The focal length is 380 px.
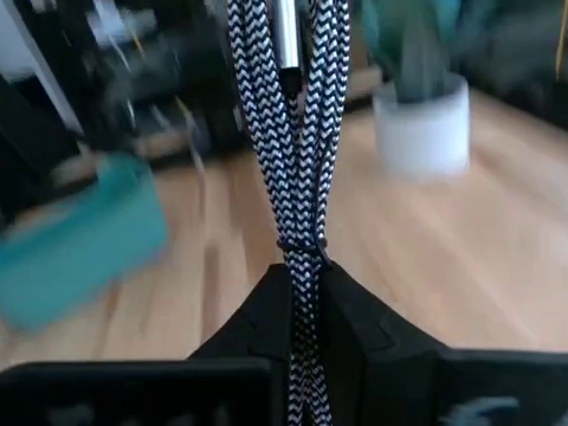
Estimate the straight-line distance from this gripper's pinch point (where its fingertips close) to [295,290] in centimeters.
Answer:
1.9

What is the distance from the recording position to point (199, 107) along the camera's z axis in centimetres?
56.7

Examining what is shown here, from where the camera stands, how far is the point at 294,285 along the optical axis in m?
0.091

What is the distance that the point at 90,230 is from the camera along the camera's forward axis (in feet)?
1.139

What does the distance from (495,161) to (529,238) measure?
126mm

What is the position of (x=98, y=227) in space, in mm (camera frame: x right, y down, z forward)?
(-175, 14, 353)

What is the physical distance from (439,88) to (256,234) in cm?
24.1

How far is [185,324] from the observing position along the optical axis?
0.324m

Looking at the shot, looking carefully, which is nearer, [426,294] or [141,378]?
[141,378]

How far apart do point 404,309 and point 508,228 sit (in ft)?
0.403

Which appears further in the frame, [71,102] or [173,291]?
[71,102]

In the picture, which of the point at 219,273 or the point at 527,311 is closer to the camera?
the point at 527,311

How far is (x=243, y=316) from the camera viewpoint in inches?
2.86

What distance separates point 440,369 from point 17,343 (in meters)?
0.427

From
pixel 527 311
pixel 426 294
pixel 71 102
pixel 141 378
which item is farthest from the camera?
pixel 71 102

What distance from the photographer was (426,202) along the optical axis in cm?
38.6

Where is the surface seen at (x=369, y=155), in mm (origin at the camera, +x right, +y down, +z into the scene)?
(107, -72, 489)

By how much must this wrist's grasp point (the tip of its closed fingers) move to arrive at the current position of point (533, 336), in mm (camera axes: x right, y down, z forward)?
(153, 60, 140)

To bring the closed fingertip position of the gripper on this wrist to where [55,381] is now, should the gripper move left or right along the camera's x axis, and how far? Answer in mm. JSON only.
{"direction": "left", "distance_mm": 26}

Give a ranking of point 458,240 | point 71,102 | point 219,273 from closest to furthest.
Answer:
point 458,240
point 219,273
point 71,102

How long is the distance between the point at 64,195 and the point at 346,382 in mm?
630

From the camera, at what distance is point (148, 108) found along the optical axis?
90.6 centimetres

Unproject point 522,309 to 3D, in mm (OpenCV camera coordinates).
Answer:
(161, 66, 267)

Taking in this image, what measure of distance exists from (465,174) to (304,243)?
370 millimetres

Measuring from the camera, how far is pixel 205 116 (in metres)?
0.575

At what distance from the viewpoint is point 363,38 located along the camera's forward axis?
38.2 cm

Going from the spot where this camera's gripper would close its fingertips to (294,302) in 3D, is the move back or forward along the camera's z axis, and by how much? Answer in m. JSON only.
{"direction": "back", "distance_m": 0.021}
